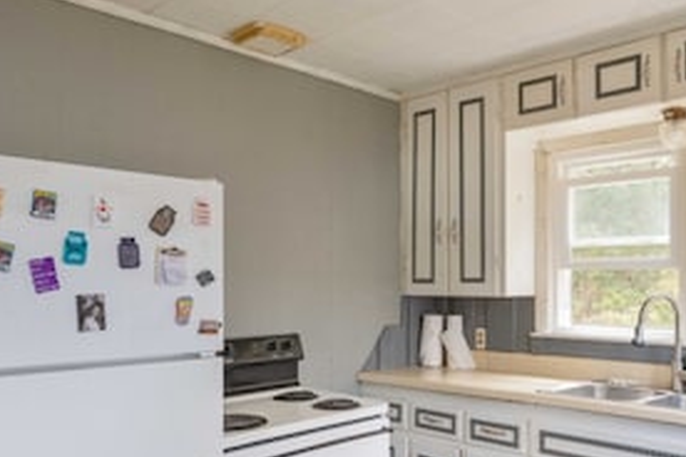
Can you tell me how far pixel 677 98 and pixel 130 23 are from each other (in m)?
2.09

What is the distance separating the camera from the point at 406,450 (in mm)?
2967

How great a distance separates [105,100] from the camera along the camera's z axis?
8.57 ft

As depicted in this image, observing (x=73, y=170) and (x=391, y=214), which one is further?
(x=391, y=214)

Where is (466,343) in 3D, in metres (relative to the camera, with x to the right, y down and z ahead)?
(0.67, 0.62, 3.41)

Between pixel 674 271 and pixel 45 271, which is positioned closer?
pixel 45 271

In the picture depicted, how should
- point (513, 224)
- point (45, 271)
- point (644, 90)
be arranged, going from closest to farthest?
point (45, 271), point (644, 90), point (513, 224)

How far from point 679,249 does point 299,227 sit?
1.71m

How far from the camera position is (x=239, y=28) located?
2.82m

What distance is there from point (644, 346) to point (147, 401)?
6.81ft

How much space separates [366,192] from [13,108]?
62.7 inches

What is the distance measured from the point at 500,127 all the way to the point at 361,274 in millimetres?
989

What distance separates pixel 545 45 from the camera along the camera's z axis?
9.37ft

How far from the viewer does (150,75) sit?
2735 millimetres

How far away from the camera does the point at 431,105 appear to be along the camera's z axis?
3464mm

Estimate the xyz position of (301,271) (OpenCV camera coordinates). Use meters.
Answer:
(-0.17, 0.22, 3.13)

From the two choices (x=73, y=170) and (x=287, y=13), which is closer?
(x=73, y=170)

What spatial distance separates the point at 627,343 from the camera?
2804 mm

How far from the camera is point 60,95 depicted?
2.52 m

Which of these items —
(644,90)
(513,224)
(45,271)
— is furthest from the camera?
(513,224)

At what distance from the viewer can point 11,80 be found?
7.93 feet

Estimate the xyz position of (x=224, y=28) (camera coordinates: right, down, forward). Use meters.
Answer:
(-0.44, -0.77, 2.84)

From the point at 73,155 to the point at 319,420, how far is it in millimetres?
1260
